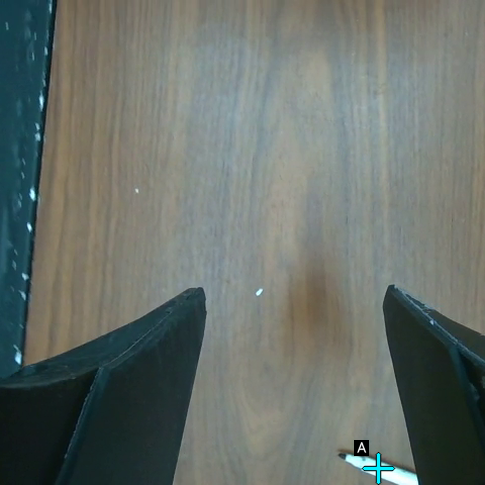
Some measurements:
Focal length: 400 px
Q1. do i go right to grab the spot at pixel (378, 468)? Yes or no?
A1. Yes.

